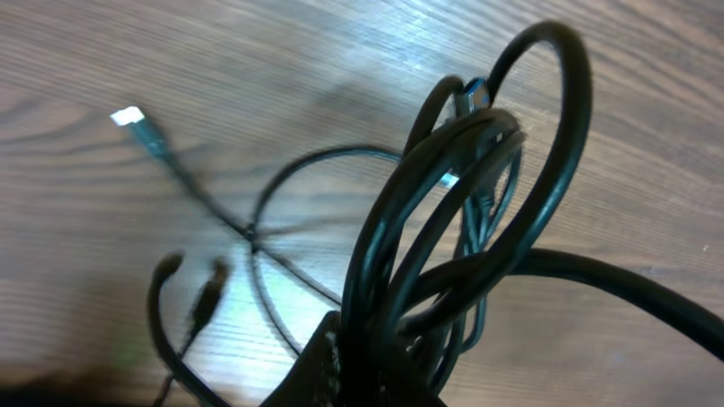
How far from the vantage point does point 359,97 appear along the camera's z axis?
22.6 cm

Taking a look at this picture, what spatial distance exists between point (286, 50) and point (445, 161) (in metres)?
0.160

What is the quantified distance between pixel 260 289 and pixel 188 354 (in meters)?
0.075

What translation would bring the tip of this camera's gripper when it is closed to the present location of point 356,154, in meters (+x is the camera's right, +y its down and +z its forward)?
(-0.003, -0.066, 0.142)

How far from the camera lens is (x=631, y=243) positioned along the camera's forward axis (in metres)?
0.289

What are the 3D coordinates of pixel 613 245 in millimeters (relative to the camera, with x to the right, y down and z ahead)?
(198, 33, 288)

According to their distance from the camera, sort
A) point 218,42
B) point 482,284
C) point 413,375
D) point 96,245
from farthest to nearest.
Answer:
point 96,245
point 218,42
point 482,284
point 413,375

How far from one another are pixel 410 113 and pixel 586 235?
0.171 m

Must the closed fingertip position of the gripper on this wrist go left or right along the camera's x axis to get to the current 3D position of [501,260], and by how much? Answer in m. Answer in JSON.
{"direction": "right", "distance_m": 0.032}

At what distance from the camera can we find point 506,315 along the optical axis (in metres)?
0.295

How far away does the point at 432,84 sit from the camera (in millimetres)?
229

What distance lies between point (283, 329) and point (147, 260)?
0.343ft

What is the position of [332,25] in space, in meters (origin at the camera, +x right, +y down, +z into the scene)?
(-0.018, -0.103, 0.211)

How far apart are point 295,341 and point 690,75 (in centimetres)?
33.8

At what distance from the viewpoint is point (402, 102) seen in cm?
23.1

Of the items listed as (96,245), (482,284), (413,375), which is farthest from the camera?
(96,245)

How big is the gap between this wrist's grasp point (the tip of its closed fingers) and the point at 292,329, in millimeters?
194

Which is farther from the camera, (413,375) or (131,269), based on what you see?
(131,269)

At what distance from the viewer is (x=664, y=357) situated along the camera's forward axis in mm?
335

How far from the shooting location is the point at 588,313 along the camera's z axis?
306 millimetres

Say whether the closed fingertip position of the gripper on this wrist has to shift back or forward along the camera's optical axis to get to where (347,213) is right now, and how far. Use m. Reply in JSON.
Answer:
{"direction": "forward", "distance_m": 0.154}

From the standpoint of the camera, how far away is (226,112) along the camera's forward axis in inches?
8.61

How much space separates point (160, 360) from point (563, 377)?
0.336m

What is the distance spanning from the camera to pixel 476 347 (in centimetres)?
30.1

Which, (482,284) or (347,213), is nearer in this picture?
(482,284)

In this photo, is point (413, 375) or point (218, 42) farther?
point (218, 42)

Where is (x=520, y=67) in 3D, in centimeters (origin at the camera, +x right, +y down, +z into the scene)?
(10.1, -8.7, 23.3)
